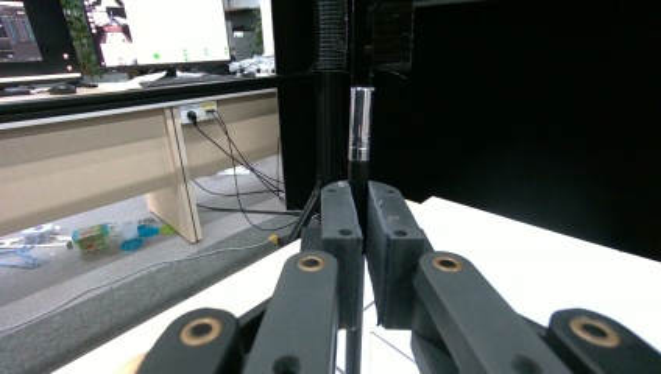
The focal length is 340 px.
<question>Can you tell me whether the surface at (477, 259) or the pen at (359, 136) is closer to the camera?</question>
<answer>the pen at (359, 136)</answer>
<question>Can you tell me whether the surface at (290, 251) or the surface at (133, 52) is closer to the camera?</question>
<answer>the surface at (290, 251)</answer>
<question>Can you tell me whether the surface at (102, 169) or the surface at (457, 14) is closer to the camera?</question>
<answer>the surface at (457, 14)</answer>
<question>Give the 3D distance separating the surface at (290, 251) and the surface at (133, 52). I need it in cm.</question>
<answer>roughly 156.8 cm</answer>
